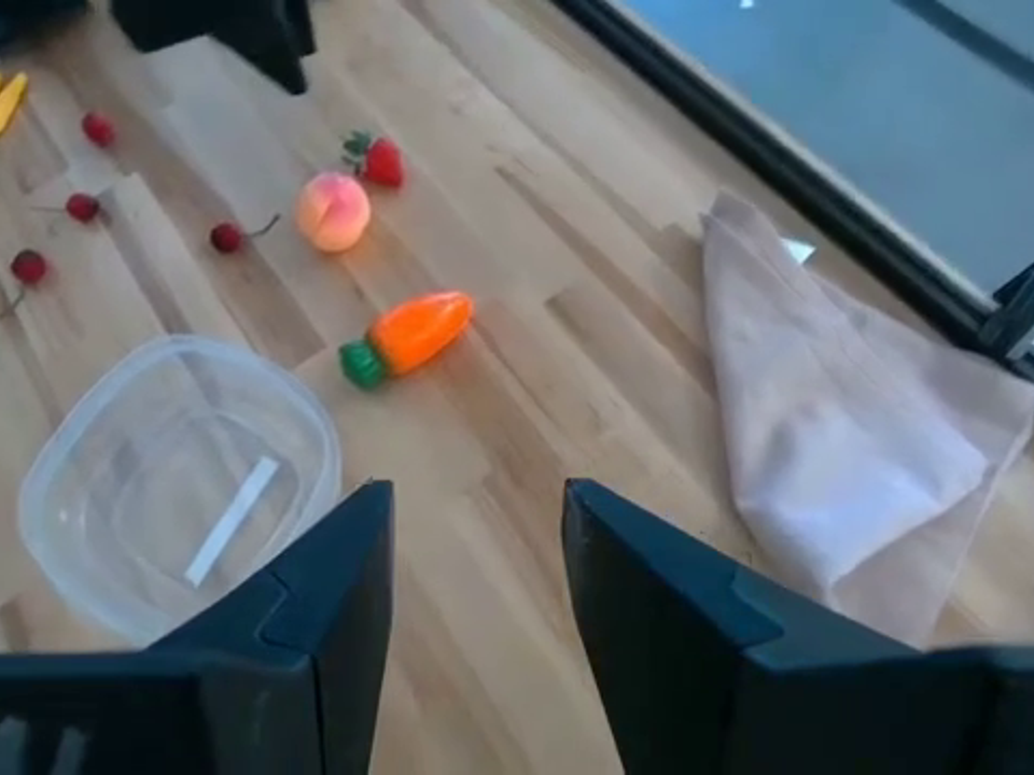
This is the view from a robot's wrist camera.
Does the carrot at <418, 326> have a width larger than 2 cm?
yes
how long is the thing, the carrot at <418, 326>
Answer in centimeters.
9.5 cm
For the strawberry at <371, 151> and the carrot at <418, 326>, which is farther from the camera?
the strawberry
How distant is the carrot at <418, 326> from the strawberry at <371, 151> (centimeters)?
15.7 cm
